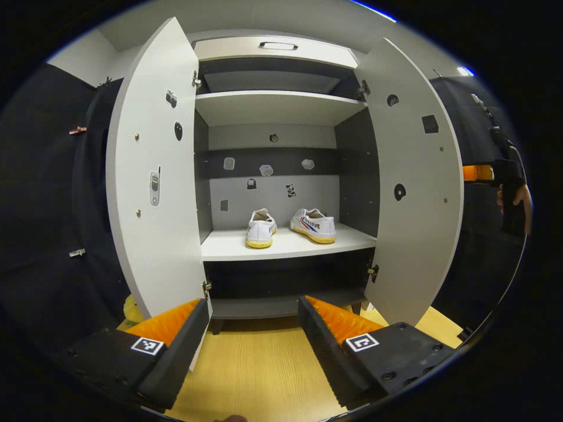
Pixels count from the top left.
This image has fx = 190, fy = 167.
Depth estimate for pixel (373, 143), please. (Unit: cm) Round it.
44
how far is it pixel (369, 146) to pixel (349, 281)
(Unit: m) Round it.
0.48
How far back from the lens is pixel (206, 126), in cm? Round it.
56
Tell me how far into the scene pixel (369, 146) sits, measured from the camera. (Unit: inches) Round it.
18
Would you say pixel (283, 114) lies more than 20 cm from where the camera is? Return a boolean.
true
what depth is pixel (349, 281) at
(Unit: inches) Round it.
22
